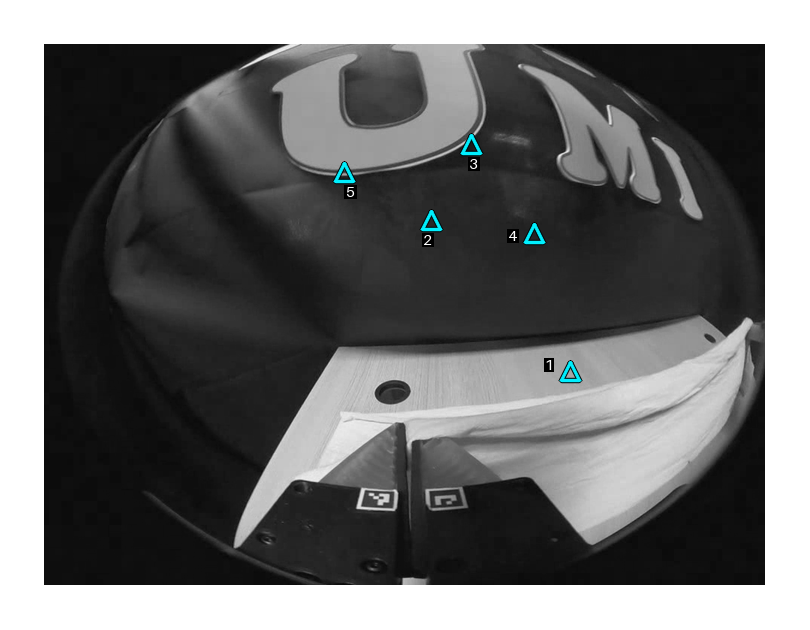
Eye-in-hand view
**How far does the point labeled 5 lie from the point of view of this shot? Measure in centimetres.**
22.8

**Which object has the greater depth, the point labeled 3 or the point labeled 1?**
point labeled 1

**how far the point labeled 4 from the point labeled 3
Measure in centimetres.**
15.2

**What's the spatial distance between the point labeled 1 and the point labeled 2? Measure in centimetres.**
34.2

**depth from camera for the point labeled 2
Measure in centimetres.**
26.8

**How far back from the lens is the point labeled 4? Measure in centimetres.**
26.6

